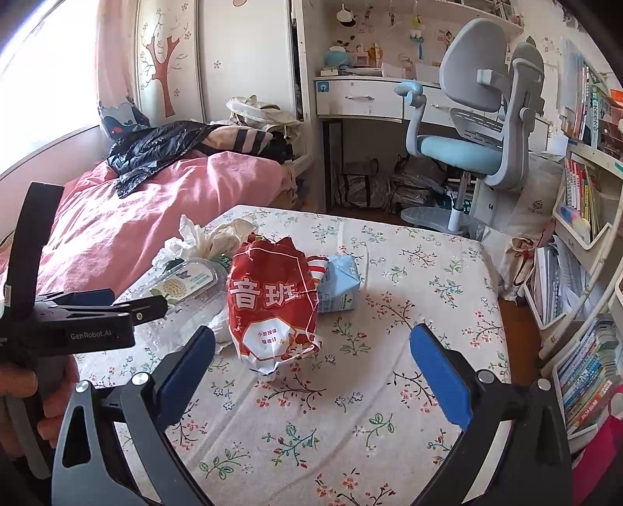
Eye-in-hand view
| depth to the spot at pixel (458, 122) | 504 millimetres |
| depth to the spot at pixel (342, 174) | 1386 millimetres |
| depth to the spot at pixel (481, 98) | 408 millimetres |
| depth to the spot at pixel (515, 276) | 692 millimetres |
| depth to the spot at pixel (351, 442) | 144 millimetres |
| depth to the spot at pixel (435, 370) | 82 millimetres |
